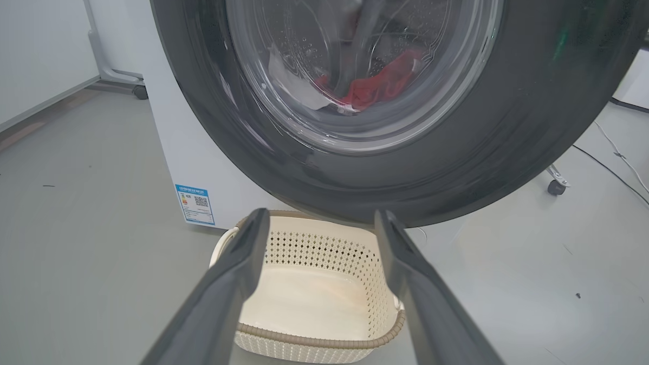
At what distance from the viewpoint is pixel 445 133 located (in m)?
0.337

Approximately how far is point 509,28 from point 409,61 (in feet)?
0.391

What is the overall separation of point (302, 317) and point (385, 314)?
14.6cm

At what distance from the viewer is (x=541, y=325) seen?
0.507 m

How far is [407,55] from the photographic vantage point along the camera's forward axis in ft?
1.168

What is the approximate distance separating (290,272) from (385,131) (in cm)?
31.2

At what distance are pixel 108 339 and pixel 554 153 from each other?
1.923 ft

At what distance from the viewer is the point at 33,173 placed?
52.8 centimetres

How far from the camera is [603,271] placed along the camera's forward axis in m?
0.651

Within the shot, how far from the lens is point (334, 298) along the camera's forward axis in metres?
0.471

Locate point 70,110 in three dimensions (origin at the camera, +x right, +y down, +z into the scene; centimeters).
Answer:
(-74.4, -21.3, 74.9)

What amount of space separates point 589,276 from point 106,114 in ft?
4.597

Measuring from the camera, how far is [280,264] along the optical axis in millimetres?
505

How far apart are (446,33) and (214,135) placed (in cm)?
32.9

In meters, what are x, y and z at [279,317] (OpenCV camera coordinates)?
(-0.074, 0.223, 0.427)

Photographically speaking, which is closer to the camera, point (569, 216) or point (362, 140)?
point (362, 140)

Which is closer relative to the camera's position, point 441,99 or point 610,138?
point 441,99

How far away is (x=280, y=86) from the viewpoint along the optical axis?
380 mm

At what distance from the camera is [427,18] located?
12.79 inches

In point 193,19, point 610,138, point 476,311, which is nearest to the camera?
point 193,19

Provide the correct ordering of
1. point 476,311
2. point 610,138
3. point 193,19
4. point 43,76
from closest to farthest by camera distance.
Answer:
point 193,19 < point 476,311 < point 43,76 < point 610,138

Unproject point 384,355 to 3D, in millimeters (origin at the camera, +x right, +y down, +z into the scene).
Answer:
(100, 286, 419)

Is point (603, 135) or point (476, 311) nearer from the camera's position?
point (476, 311)
